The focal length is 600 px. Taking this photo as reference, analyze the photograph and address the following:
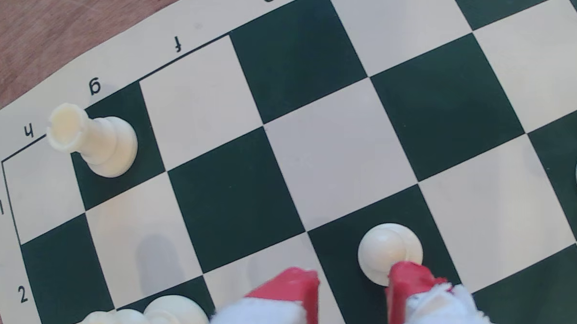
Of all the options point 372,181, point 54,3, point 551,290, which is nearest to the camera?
point 551,290

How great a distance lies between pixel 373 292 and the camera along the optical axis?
173 millimetres

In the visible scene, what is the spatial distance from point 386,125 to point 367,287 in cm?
5.0

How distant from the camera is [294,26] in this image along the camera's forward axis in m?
0.196

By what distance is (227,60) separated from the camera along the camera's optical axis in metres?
0.199

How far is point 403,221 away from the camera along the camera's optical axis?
174 mm

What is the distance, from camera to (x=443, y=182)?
0.173 m

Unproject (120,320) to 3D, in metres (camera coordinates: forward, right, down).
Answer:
(0.149, -0.046, 0.042)

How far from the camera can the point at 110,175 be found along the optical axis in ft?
0.658

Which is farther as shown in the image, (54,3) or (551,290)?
(54,3)

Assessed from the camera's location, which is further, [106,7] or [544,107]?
[106,7]

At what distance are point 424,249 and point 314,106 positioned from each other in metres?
0.057

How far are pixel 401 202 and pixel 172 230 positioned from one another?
0.075 metres

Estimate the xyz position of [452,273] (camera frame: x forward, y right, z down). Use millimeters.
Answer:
(168, 48, 33)

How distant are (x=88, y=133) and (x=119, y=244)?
4.3 cm

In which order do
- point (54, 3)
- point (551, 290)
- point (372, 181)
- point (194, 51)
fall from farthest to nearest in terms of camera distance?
point (54, 3)
point (194, 51)
point (372, 181)
point (551, 290)

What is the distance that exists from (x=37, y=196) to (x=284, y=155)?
3.97 inches

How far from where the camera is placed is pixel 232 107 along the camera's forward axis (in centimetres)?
19.5

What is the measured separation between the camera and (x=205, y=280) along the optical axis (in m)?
0.187

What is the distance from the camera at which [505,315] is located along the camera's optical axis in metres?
0.161

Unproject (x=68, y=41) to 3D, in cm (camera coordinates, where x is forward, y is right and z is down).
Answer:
(22.2, -9.1, -4.9)

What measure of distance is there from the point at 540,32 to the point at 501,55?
0.016 meters

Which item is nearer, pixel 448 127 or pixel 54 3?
pixel 448 127
